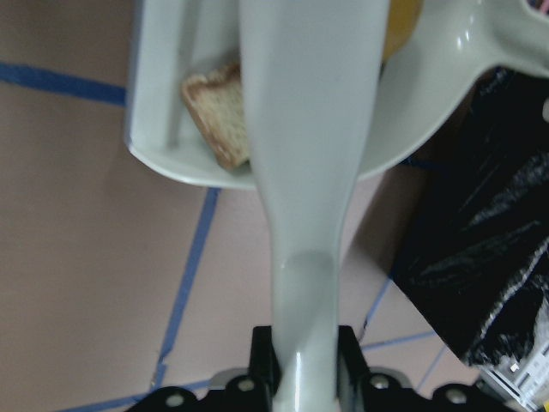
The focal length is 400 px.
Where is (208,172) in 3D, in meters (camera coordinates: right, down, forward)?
(-0.037, -0.019, 0.216)

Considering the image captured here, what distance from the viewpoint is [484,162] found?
0.346 meters

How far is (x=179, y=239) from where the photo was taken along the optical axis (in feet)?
0.891

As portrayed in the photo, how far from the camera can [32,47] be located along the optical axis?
0.582ft

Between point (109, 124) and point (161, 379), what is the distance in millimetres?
224

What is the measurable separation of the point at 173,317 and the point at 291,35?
0.244 m

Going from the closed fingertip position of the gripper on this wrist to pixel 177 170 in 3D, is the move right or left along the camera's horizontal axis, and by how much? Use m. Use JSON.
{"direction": "left", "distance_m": 0.065}

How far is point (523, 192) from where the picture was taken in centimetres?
32.1

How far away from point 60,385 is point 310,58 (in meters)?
0.288

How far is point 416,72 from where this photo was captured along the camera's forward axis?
24.1 cm

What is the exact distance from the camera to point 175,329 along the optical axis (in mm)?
312

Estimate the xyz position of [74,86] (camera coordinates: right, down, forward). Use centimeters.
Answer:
(-9.9, -5.9, 19.4)

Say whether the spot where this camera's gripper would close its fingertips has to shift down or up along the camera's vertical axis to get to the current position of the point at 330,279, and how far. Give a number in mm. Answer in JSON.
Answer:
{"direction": "up", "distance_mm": 32}

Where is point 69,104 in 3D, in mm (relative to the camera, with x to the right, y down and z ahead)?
(-102, -51, 197)

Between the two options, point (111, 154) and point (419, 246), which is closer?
point (111, 154)

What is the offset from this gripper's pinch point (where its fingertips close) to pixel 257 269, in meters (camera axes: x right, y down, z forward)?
(-0.028, -0.007, 0.165)

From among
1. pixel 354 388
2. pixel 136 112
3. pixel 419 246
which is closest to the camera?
pixel 354 388

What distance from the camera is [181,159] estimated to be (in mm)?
221

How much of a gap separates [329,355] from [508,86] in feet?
0.988

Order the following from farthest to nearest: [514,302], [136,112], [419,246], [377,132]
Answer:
[419,246] > [514,302] > [377,132] > [136,112]

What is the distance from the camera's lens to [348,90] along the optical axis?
126 millimetres

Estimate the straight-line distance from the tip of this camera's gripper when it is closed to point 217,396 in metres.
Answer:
0.057

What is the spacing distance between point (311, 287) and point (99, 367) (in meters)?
0.230

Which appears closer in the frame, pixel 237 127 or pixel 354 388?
pixel 354 388

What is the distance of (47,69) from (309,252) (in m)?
0.150

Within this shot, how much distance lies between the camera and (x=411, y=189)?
0.375m

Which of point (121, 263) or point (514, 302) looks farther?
point (514, 302)
